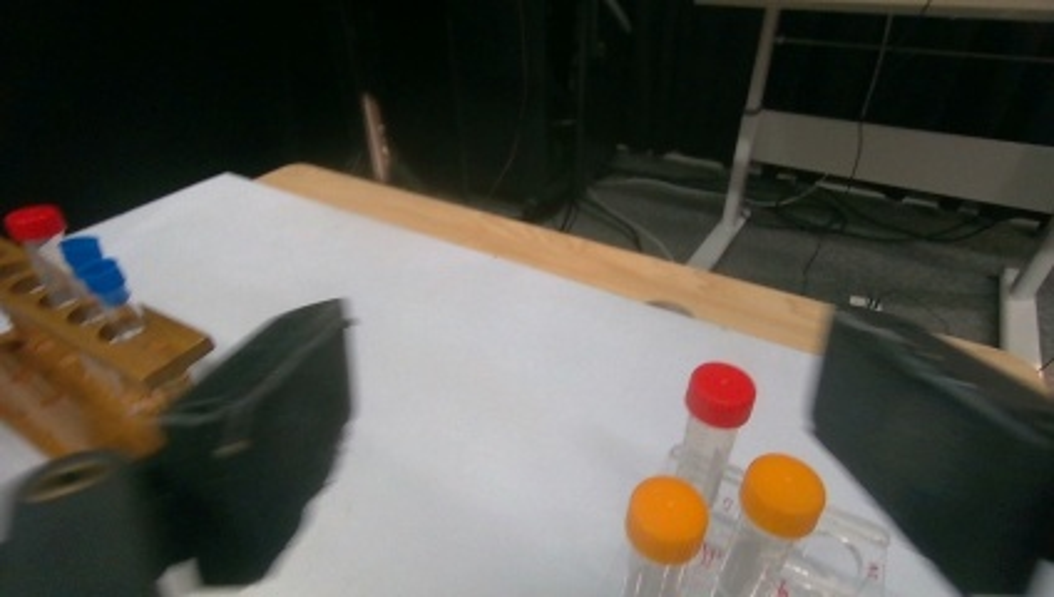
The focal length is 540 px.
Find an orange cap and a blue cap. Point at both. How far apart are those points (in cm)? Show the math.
Orange cap: pixel (667, 516), depth ≈ 14.1 cm
Blue cap: pixel (100, 274), depth ≈ 24.9 cm
Offset in the image plane ≈ 24.4 cm
Depth offset = 24.9 − 14.1 = 10.8 cm
Straight-line distance = √(offset in the image plane² + depth offset²) = √(24.4² + 10.8²) = 26.7 cm
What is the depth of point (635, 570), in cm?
15.4
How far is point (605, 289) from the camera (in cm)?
47.0
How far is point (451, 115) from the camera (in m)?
1.583
